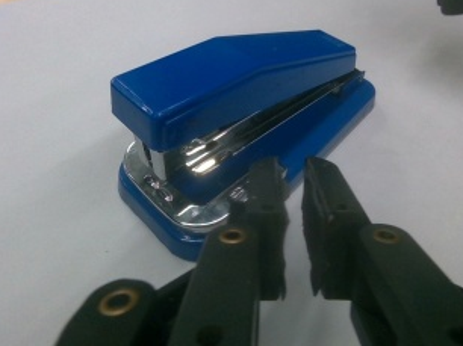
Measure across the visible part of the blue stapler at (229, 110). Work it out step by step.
Physical size ≈ 11.5 cm
Edges: (121, 193), (329, 35)
Size in the image = √((329 − 121)² + (193 − 35)²) = 261 px
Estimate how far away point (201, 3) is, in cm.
23.9
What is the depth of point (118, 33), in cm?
20.6
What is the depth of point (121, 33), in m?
0.207
